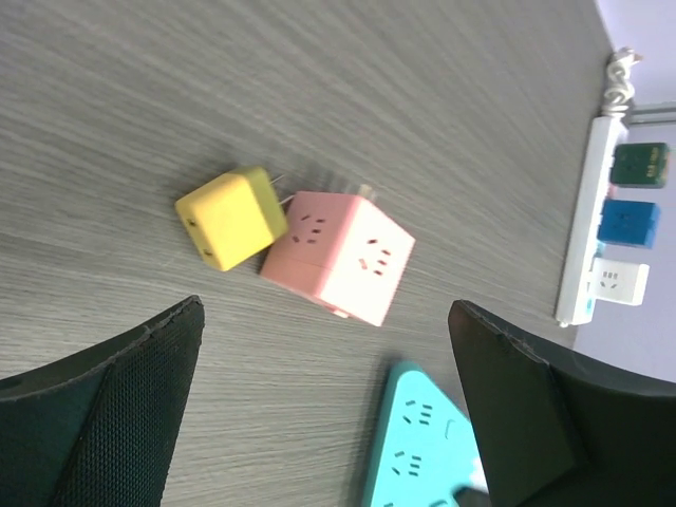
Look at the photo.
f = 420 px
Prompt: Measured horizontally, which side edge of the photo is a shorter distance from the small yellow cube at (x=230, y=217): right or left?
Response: Left.

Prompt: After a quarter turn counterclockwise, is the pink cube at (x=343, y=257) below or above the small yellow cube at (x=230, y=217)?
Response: Above.

